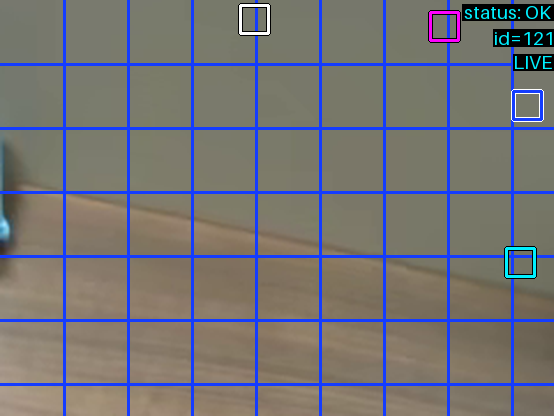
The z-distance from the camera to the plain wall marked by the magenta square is 30.3 in.
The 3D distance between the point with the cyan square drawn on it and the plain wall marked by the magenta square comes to 14.2 in.
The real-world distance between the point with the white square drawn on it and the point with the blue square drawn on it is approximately 12.2 in.
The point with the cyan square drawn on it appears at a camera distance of 38.6 in.
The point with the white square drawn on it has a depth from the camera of 30.3 in.
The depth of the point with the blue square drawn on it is 32.6 in.
